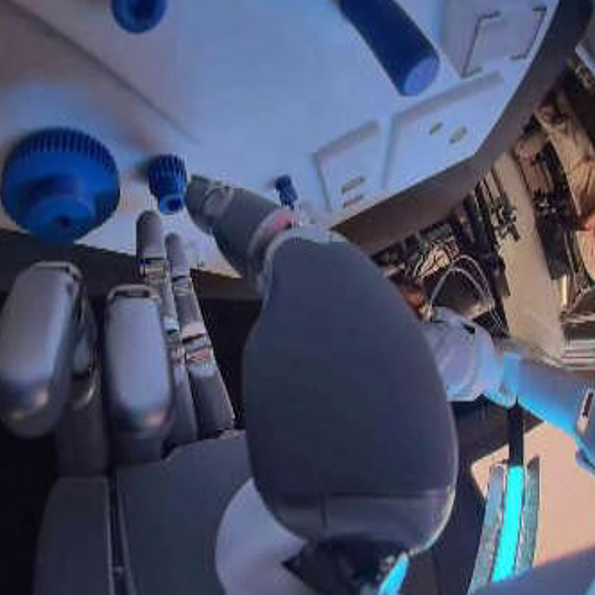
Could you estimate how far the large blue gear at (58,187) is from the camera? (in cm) approx. 6.2 centimeters
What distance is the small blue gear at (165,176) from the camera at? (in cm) approx. 10.4 centimeters
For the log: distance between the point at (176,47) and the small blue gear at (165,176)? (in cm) approx. 5.8 centimeters
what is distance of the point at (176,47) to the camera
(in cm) approx. 5.6 centimeters
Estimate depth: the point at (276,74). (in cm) approx. 8.8 centimeters
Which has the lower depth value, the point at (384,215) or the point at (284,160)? the point at (284,160)
